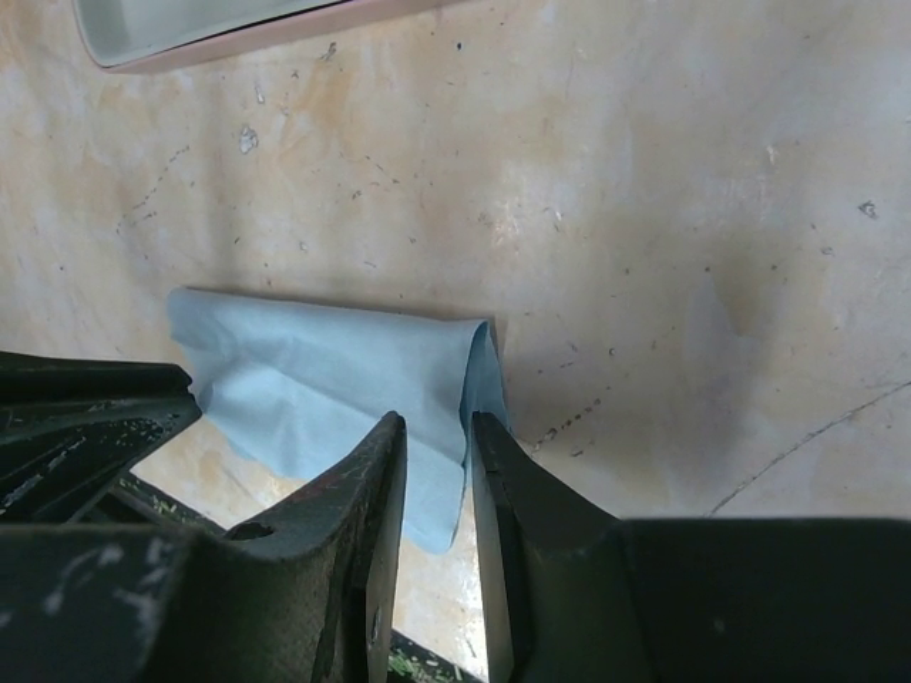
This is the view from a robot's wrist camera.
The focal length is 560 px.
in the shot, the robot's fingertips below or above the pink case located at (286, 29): below
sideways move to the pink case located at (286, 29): left: 4 cm
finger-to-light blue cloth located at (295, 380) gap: 6 cm
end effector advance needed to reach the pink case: 8 cm
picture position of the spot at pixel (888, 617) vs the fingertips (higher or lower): lower
